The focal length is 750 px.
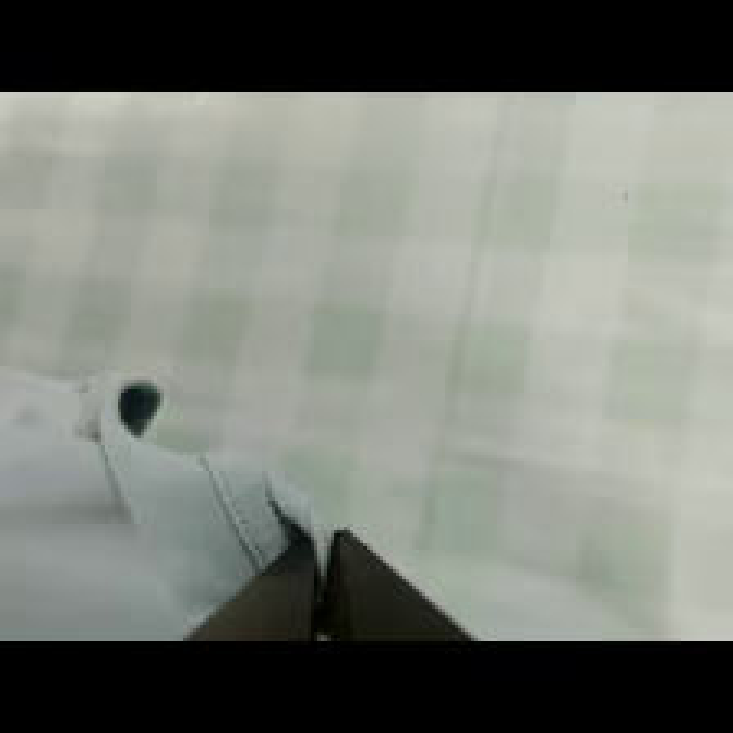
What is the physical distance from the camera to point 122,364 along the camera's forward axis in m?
0.439

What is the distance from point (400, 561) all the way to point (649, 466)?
0.126m

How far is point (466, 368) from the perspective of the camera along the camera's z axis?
0.382m

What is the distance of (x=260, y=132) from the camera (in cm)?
43.6

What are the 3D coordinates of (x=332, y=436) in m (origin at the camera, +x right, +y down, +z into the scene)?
(0.007, 0.016, 0.396)

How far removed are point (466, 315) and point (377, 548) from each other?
0.418 ft

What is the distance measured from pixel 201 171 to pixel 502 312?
0.644 feet

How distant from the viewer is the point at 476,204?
0.393m

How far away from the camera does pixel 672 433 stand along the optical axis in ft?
1.148

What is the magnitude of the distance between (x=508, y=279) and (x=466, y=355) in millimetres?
44

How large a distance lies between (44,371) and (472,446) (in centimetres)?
25.7

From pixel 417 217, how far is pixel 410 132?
49mm

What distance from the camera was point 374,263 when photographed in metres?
0.404

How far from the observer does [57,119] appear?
47.7 cm

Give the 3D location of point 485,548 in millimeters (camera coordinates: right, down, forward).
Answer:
(82, 69, 367)

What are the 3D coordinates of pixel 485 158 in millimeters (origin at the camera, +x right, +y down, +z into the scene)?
(88, -131, 396)

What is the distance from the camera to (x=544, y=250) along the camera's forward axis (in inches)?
14.94

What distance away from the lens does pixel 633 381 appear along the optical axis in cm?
35.8
